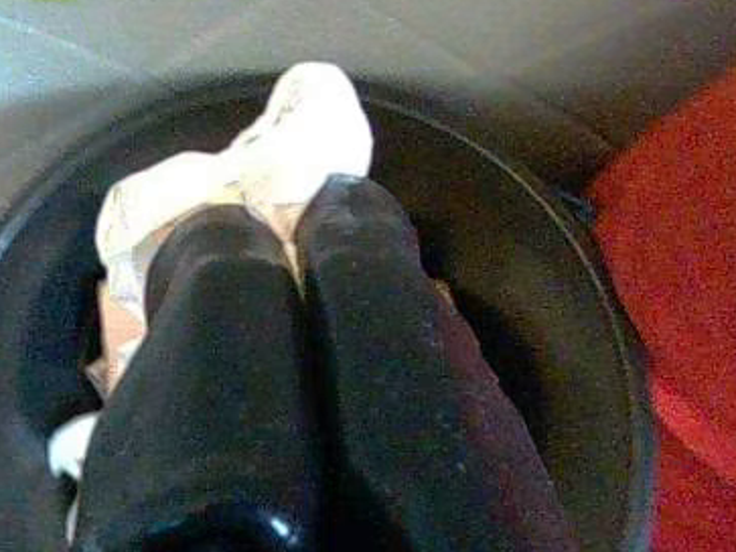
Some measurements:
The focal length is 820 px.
Query: How far from the camera would you say point (653,82) is?
Result: 35.3 cm.
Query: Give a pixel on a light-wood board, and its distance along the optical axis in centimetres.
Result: Not visible.
